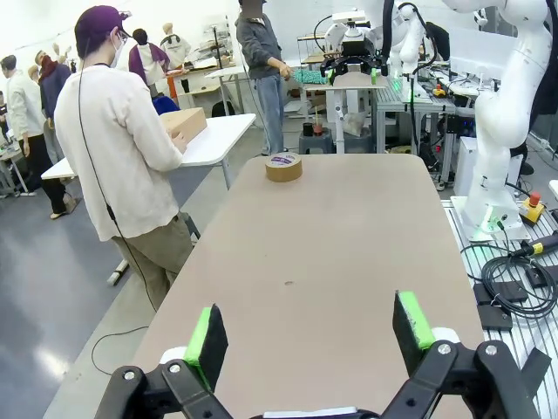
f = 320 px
I'd like to know the distance between the cardboard box at [184, 125] and pixel [534, 218]. Measure in m. Answer: My estimate is 1.44m.
I'd like to know the distance between pixel [527, 369] and the tape at [285, 167]. Measure in m. Answer: My estimate is 0.82m.
I'd like to know the distance between pixel [200, 79] and pixel [82, 300]. Measure in m. Answer: My estimate is 3.24m.
